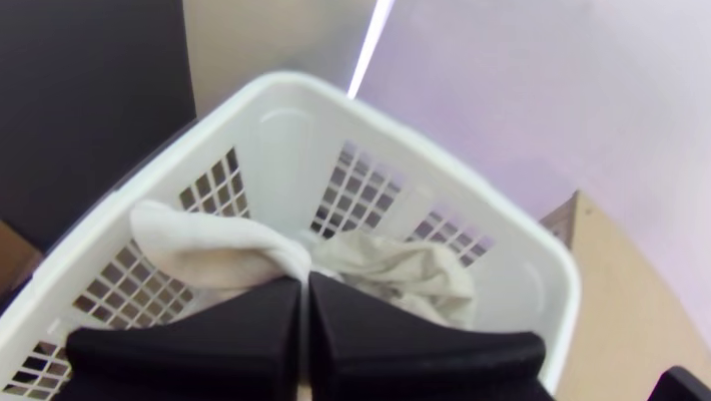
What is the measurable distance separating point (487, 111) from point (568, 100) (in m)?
0.145

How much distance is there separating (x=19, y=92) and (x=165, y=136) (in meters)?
0.627

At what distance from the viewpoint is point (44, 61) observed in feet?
1.565

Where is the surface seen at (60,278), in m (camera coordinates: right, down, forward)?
(-0.225, 0.064, 0.191)

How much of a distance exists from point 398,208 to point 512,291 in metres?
0.167

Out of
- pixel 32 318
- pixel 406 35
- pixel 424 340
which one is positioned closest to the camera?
pixel 424 340

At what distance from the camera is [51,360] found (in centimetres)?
20.8

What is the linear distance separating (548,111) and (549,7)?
16.6cm

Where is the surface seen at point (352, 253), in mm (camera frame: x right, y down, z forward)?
(-2, 67, 438)

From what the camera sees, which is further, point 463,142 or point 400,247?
point 463,142

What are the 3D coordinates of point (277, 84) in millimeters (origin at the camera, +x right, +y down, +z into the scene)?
(-79, -121, 341)

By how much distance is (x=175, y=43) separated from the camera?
833 mm

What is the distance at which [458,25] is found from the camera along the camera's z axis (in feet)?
1.541

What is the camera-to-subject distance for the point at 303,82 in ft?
1.137

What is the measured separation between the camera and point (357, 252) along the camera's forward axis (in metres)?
0.433

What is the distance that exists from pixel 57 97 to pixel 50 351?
0.678 m

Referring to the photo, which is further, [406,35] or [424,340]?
[406,35]

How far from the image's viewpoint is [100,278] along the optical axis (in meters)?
0.235

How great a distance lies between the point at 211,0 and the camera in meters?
0.694

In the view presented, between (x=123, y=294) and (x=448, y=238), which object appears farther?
(x=448, y=238)

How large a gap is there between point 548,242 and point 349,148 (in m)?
0.239

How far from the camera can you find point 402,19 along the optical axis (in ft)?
1.685

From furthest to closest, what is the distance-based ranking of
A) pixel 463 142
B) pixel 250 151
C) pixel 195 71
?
pixel 195 71, pixel 463 142, pixel 250 151
